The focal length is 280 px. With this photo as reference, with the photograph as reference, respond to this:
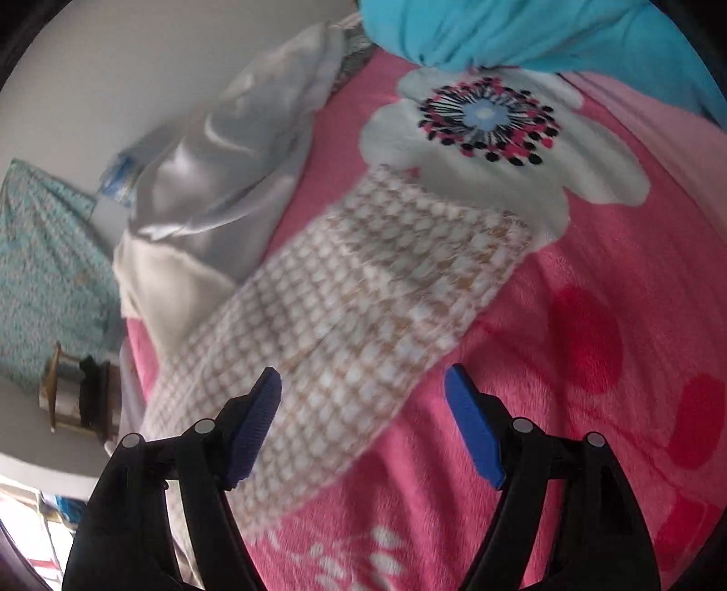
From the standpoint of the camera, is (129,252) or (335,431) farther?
(129,252)

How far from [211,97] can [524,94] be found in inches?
73.08

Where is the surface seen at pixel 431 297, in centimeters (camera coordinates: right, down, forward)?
(3.3, -0.2, 12.8)

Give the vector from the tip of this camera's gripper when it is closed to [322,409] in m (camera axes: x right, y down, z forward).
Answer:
(-0.021, 0.020, 0.007)

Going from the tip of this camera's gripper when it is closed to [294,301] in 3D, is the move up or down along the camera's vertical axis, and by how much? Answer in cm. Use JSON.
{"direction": "up", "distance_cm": 3.6}

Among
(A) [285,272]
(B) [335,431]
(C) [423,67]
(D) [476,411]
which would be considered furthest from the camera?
(C) [423,67]

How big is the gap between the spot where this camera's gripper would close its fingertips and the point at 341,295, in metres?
0.050

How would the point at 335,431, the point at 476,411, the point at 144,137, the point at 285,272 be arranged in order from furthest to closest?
the point at 144,137 → the point at 285,272 → the point at 335,431 → the point at 476,411

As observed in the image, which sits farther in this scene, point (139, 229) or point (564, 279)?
point (139, 229)

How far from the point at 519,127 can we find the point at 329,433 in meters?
0.221

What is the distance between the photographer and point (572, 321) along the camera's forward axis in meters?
0.097

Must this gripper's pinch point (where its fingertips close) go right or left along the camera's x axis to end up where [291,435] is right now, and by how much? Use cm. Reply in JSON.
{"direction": "left", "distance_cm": 4.0}

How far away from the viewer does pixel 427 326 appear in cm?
12.4

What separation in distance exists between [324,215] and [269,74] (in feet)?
0.968

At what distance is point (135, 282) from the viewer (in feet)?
0.837

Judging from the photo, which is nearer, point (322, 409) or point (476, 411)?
point (476, 411)

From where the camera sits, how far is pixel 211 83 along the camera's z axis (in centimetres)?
115.8

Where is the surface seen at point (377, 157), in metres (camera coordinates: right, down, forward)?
(0.013, -0.112, 0.199)

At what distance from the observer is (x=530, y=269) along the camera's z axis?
113mm

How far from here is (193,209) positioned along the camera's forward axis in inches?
8.44

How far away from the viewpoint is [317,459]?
0.420 ft

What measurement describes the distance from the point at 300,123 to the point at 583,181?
298 mm

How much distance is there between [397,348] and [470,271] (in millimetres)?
50

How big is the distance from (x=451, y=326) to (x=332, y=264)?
3.26 inches

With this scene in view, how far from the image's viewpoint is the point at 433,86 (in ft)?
0.662

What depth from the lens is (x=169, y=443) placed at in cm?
6.6

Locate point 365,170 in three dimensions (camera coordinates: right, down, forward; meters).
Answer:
(0.004, -0.100, 0.200)
